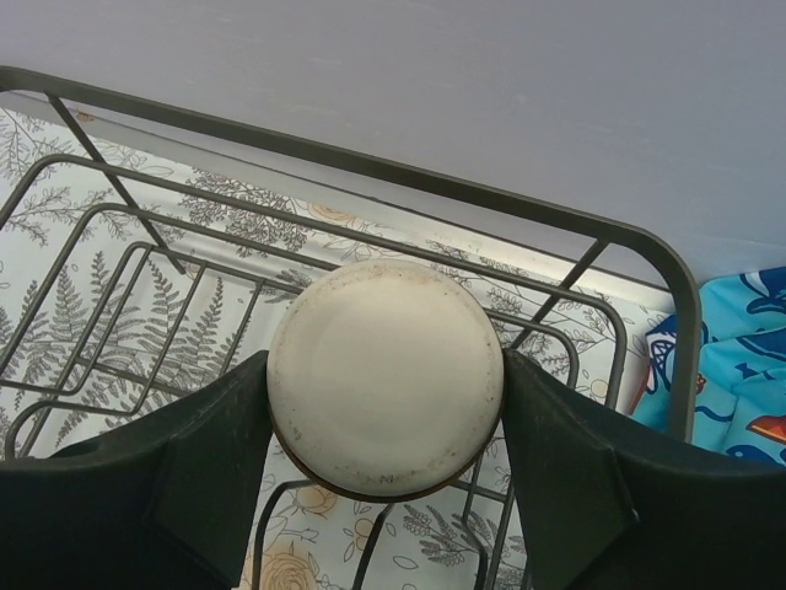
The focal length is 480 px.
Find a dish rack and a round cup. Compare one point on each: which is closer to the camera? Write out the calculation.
Dish rack: at (369, 167), depth ≈ 14.9 cm
Round cup: at (385, 380), depth ≈ 11.6 cm
Comparison: 11.6 < 14.9
Closer: round cup
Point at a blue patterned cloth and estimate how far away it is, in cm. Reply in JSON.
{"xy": [744, 357], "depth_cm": 22.2}
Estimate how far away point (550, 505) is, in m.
0.085
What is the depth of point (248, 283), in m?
0.257
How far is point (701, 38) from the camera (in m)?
0.151
